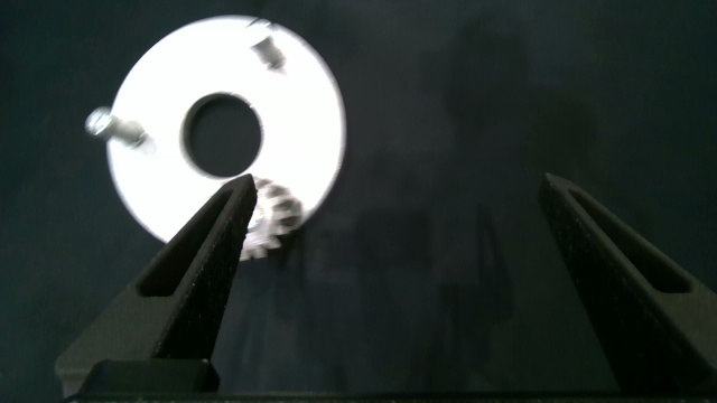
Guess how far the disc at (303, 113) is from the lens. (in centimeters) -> 20.9
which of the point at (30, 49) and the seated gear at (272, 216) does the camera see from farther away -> point at (30, 49)
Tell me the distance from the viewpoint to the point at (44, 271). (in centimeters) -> 22.1
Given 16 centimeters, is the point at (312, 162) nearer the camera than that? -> nope
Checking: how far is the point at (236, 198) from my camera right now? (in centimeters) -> 11.1
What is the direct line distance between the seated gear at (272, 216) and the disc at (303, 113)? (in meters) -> 0.062
